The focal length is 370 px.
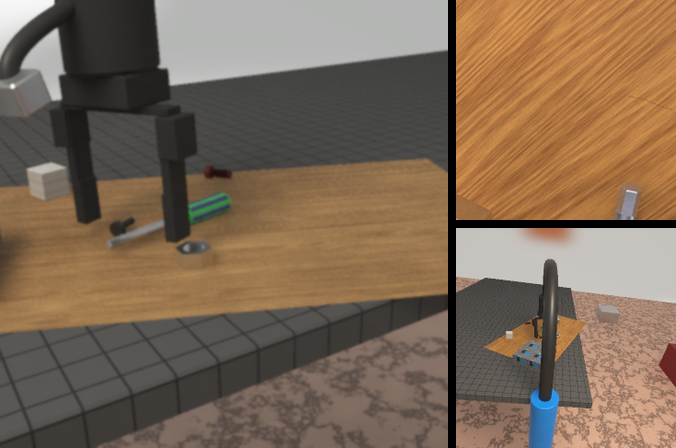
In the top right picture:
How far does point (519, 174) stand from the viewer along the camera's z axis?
5.89 inches

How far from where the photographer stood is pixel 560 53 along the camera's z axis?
13.4 cm

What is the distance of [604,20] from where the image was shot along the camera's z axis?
0.421ft

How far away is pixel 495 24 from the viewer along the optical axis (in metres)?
0.14

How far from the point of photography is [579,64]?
0.13 meters

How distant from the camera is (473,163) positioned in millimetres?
152

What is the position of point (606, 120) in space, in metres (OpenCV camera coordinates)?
(0.015, 0.004, 0.137)

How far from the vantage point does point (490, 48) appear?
13.8cm

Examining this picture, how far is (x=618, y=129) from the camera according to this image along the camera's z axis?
137mm

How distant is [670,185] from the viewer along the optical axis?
0.14 meters
